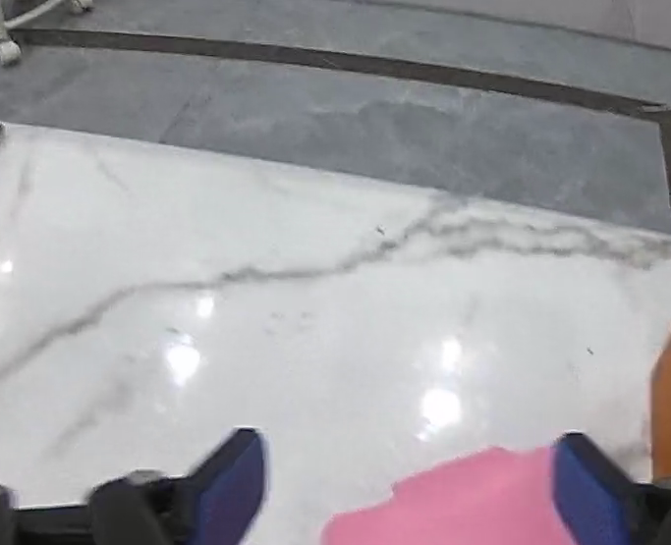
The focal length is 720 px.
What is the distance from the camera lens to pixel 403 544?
229 mm

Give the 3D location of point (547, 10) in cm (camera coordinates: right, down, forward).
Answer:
(38.6, -48.9, 127.1)

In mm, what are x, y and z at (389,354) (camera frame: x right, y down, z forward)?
(23, 34, 312)

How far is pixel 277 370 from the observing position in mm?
307

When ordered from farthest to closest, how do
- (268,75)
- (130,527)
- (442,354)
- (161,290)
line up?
(268,75) > (161,290) > (442,354) > (130,527)

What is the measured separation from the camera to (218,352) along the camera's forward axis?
314mm

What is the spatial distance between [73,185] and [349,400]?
8.02 inches

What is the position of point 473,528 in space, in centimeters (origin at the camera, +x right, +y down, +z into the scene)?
(4.4, 8.5, 23.2)

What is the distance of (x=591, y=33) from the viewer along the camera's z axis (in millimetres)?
1281

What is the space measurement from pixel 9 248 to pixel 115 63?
968mm

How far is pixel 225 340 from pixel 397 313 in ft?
0.25

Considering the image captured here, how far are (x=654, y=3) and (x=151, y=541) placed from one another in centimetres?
136.9

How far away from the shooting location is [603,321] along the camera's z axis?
320mm

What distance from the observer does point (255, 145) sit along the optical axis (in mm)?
1063

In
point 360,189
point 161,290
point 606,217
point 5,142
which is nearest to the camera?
point 161,290

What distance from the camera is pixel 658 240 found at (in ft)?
1.16

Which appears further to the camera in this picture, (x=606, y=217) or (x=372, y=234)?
(x=606, y=217)

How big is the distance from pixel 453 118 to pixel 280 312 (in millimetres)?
836

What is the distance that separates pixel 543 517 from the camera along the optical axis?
0.23 meters

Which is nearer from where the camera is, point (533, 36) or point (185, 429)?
point (185, 429)

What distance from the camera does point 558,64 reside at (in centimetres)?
120.5

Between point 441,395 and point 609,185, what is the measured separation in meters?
0.80

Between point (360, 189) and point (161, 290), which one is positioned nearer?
point (161, 290)
